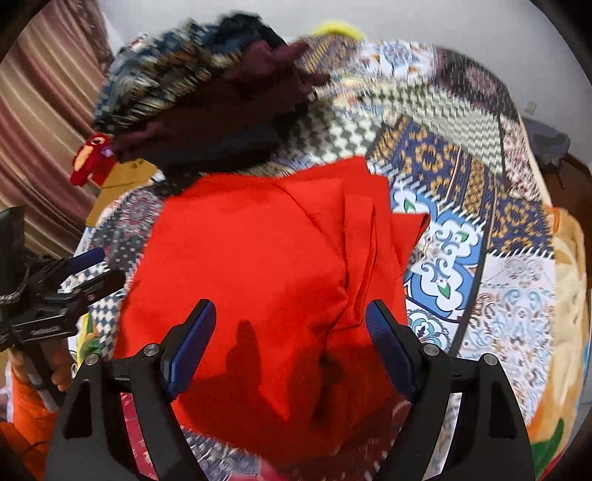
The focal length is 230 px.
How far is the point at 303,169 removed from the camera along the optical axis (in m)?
0.265

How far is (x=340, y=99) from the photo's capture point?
29.4 cm

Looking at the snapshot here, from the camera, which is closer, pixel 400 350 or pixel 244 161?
pixel 400 350

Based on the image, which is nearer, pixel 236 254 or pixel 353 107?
pixel 236 254

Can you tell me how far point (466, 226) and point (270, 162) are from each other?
269 mm

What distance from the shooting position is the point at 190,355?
0.077 m

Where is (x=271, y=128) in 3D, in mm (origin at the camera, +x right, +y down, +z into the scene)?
(-21, -148, 263)

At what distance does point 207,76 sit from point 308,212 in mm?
169

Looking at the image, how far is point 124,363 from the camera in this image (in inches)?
2.38

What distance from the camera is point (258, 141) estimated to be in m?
0.275

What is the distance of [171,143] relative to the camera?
24.6 centimetres

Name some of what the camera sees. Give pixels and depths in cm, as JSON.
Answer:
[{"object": "red garment", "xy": [266, 266], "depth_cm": 16.2}]

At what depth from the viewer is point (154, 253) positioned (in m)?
0.205

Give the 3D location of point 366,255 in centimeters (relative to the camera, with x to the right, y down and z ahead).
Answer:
(5.7, 0.7, 15.9)

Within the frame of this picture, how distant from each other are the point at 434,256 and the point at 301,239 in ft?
0.484

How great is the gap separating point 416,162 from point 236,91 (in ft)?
0.748

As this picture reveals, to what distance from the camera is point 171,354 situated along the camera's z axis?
0.068 m

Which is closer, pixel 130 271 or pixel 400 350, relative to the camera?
pixel 400 350
